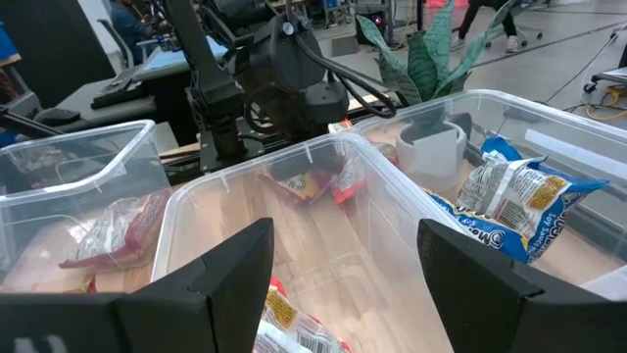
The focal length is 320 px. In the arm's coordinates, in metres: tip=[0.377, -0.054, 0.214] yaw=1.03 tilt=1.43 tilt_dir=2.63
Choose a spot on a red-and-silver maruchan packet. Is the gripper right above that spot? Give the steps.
Red-and-silver maruchan packet: at (290, 332)
Where the gripper would land: below the image
Offset right in the image ≈ -0.053 m
Offset up in the image ≈ 0.049 m
Image right, in the arm's axes = (cos(yaw), sin(yaw)) = (cos(1.03), sin(1.03)) = (0.515, 0.857)
Image up, in the arm's axes = (-sin(yaw), cos(yaw)) = (-0.857, 0.515)
Move = offset right * image right + offset up * image up = -0.053 * (0.515, 0.857) + 0.049 * (-0.857, 0.515) = (-0.069, -0.020) m
New position = tip + move = (0.377, -0.054) + (-0.069, -0.020) = (0.308, -0.074) m
Distance to move = sqrt((-0.069)^2 + (-0.020)^2) = 0.072 m
Lined up (within 0.02 m)? 0.072 >= 0.02, so no
